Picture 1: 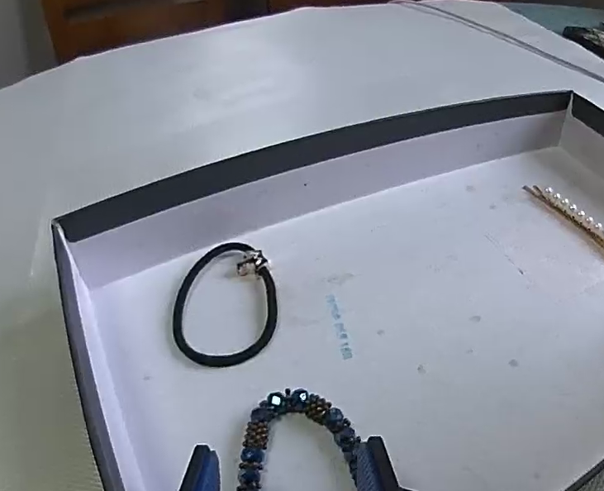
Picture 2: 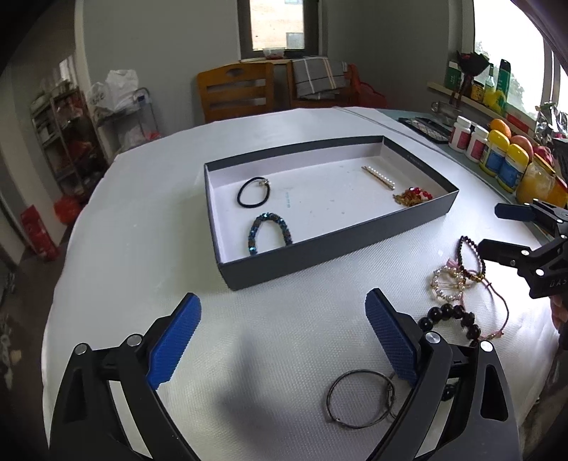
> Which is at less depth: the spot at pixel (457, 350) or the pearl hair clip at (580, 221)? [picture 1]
spot at pixel (457, 350)
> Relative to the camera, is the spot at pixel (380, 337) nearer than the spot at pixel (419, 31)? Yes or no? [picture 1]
yes
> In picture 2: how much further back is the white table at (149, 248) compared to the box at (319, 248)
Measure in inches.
1.7
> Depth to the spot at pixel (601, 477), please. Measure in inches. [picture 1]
5.5
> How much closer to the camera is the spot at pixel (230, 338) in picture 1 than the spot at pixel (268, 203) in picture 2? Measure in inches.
2.8
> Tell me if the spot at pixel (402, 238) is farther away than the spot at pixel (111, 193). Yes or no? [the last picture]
no
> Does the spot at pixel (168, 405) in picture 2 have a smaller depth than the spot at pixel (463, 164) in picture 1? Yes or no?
yes
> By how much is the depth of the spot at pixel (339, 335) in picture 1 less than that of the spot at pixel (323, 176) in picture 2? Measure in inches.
4.4
